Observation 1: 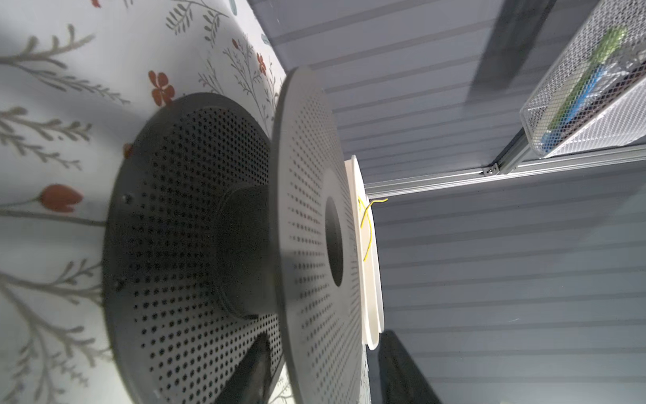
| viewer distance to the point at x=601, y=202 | 28.2 inches |
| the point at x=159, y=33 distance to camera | 5.2 inches |
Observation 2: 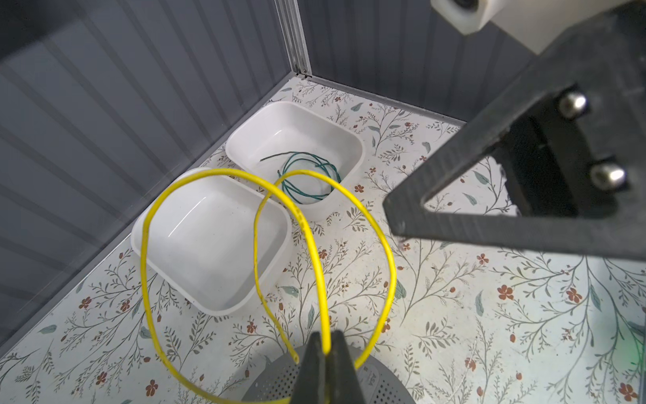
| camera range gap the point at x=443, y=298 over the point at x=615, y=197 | 11.2 inches |
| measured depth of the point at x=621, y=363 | 11.6 inches |
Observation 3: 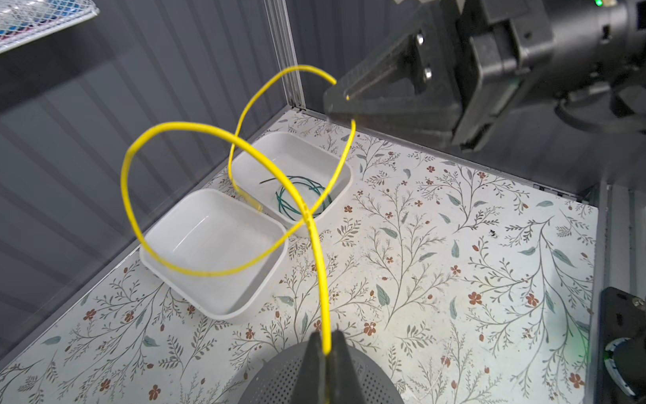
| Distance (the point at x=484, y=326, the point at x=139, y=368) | 19.9 inches |
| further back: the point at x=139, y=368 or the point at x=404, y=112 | The point at x=139, y=368 |
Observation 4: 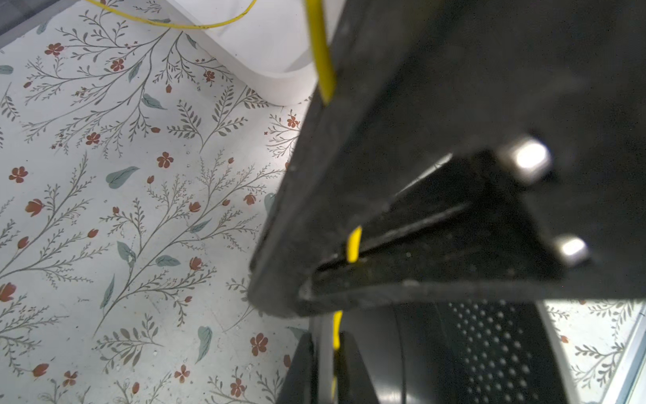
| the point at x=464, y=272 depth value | 2.2 inches |
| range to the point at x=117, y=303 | 9.9 inches |
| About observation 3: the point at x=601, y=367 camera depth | 13.0 inches |
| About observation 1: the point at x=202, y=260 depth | 5.6 inches |
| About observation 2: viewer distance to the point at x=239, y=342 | 14.6 inches |
